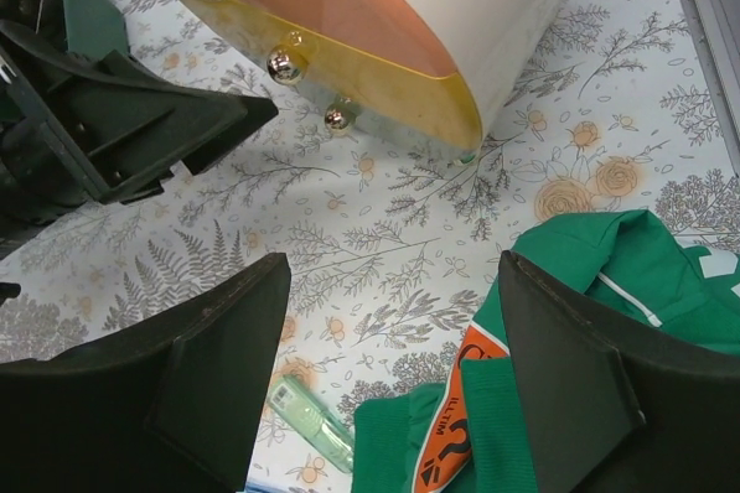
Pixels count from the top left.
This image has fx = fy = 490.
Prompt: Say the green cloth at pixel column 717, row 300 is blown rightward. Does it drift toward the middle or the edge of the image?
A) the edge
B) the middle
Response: A

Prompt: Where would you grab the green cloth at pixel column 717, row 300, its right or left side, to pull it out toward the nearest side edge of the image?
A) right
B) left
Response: A

